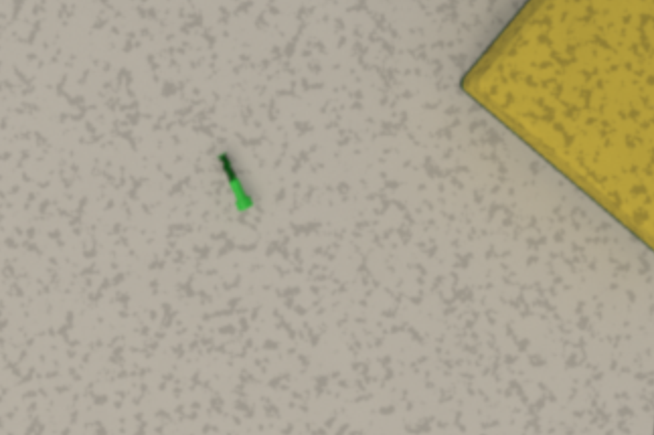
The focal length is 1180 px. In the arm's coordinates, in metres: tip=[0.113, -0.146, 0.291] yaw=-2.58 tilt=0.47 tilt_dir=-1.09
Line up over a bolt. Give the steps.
Bolt: at (235, 185)
Going straight down, the gripper lands at: (245, 175)
Error right in the picture: about -0.004 m
Error up in the picture: about -0.004 m
Picture right, in the arm's axes = (cos(yaw), sin(yaw)) = (cos(-2.58), sin(-2.58)) = (-0.846, -0.533)
Picture up, in the arm's axes = (-sin(yaw), cos(yaw)) = (0.533, -0.846)
Move = error right * picture right + error up * picture up = -0.004 * (-0.846, -0.533) + (-0.004) * (0.533, -0.846) = (0.001, 0.006) m
New position = tip + move = (0.113, -0.146) + (0.001, 0.006) = (0.114, -0.140) m
Distance to move = sqrt(0.001^2 + 0.006^2) = 0.006 m
Lined up before moving (within 0.02 m)? 0.006 < 0.02, so yes
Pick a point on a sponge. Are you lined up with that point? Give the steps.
Sponge: at (648, 108)
Going straight down, the gripper lands at: (245, 175)
Error right in the picture: about 0.136 m
Error up in the picture: about 0.021 m
Picture right, in the arm's axes = (cos(yaw), sin(yaw)) = (cos(-2.58), sin(-2.58)) = (-0.846, -0.533)
Picture up, in the arm's axes = (-sin(yaw), cos(yaw)) = (0.533, -0.846)
Move = error right * picture right + error up * picture up = 0.136 * (-0.846, -0.533) + 0.021 * (0.533, -0.846) = (-0.104, -0.090) m
New position = tip + move = (0.113, -0.146) + (-0.104, -0.090) = (0.009, -0.236) m
Distance to move = sqrt((-0.104)^2 + (-0.090)^2) = 0.138 m
Lined up (within 0.02 m)? 0.138 >= 0.02, so no
